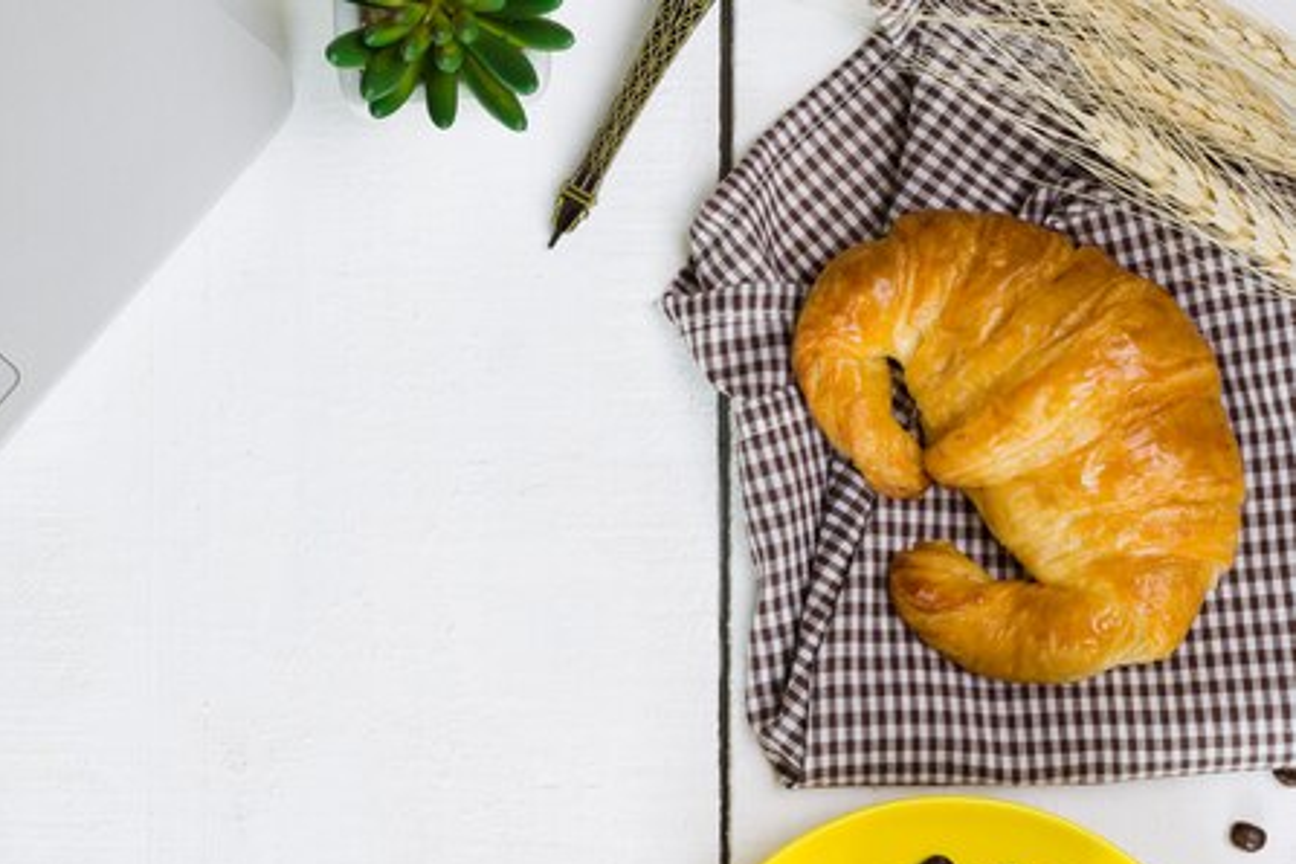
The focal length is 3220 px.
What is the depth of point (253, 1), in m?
0.833
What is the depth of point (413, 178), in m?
0.858
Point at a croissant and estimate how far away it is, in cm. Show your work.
Position in the image: (1030, 439)
Edges: (891, 236), (1175, 648)
Apparent span = √((1175 - 891)² + (648 - 236)²) = 500 px
Physical span ≈ 12.8 cm
Distance = focal length × physical span / apparent span = 3220 × 12.8 / 500 = 82.4 cm
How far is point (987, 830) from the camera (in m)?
0.824
